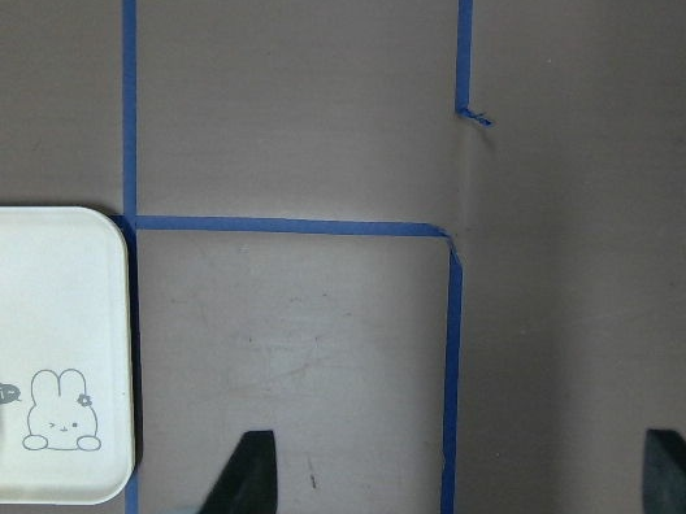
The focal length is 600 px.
whats the distance to the line-drawn rabbit at (61,414) from the gripper fingers 41.3cm.
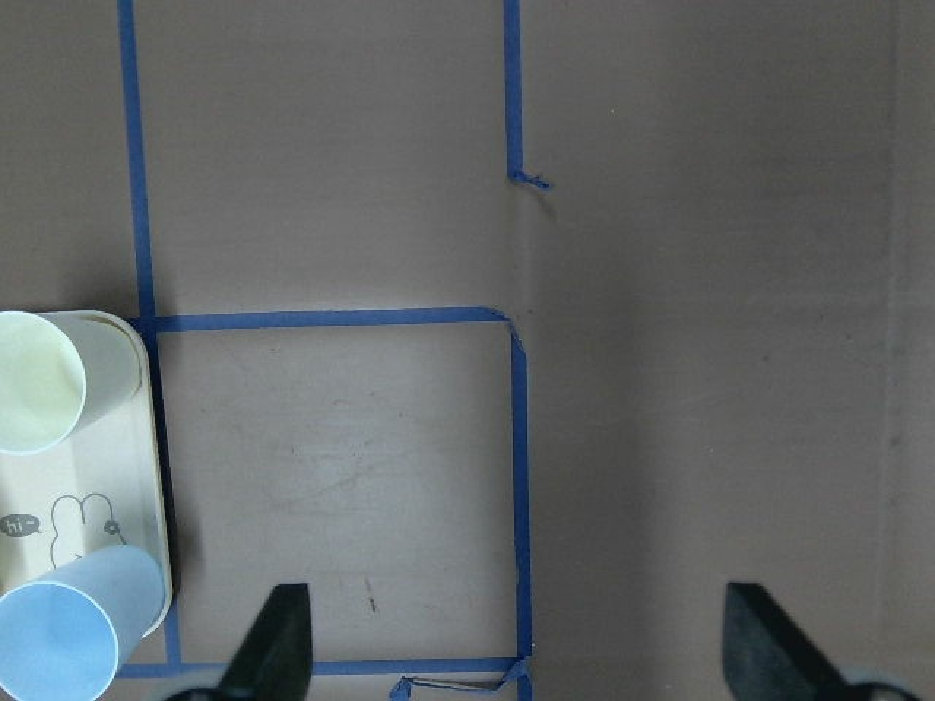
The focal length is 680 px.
whats the distance to the cup at (73,624) from the gripper fingers 39.7cm.
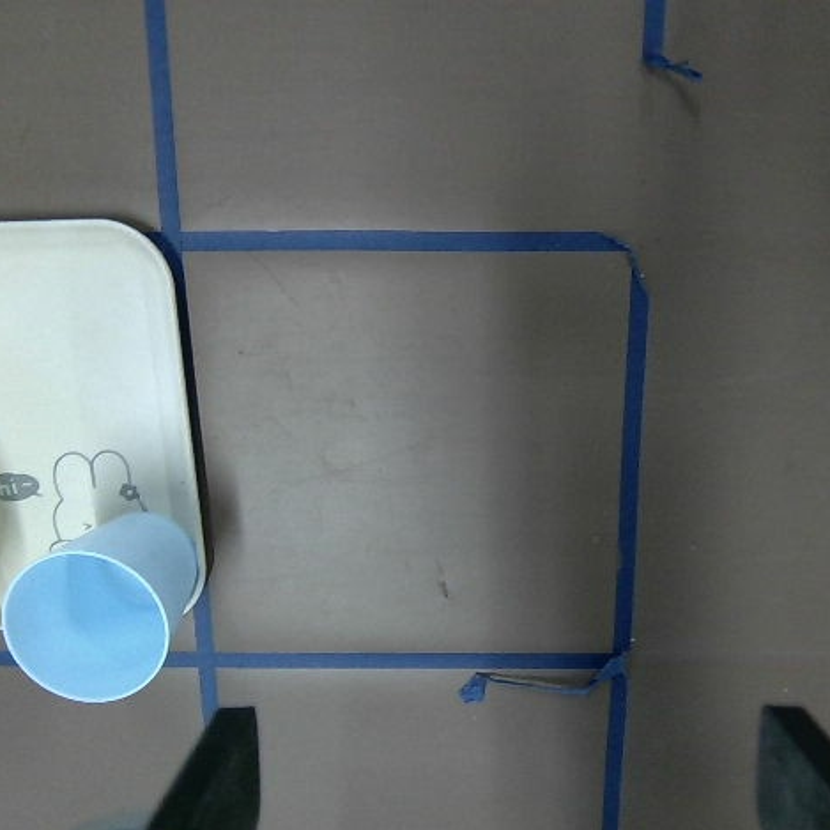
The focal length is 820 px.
whats the distance to the cup at (91,614) from the gripper fingers 33.8cm.
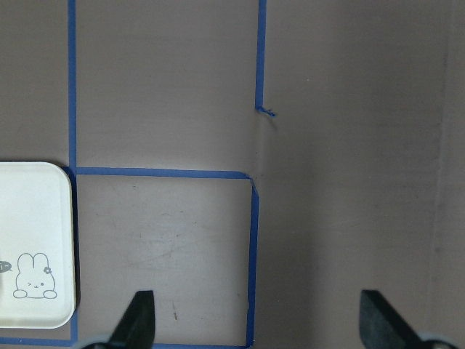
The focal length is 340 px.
whats the distance to the line-drawn rabbit at (34,279) from the gripper fingers 41.3cm.
